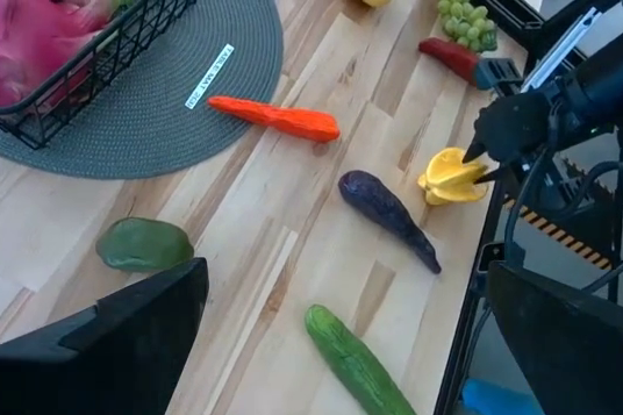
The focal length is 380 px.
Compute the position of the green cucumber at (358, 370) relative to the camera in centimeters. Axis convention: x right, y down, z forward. [3.7, 15.4, 36.6]
